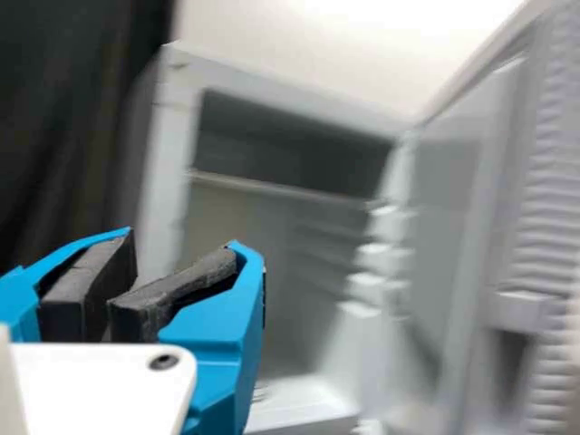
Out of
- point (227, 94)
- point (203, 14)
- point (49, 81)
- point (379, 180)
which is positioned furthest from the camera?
point (203, 14)

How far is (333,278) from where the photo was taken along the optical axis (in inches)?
16.35

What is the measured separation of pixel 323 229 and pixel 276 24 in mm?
521

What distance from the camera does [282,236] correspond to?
0.384m

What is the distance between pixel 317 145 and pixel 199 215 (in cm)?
13.2

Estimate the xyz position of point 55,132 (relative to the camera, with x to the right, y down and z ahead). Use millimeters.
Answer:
(-363, -130, 646)

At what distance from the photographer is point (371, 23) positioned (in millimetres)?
785

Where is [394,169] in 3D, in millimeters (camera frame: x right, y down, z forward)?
(109, -45, 409)

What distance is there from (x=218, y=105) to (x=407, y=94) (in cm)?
55.6

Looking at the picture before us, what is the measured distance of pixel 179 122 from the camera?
12.86 inches

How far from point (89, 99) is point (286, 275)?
0.488 metres

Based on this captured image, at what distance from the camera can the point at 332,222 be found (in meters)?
0.407

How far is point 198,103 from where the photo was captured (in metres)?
0.338

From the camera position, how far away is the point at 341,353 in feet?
1.352

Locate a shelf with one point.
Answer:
[272,188]

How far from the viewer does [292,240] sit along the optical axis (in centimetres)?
38.9

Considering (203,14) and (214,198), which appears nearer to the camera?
(214,198)

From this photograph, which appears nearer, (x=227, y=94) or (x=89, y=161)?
(x=227, y=94)
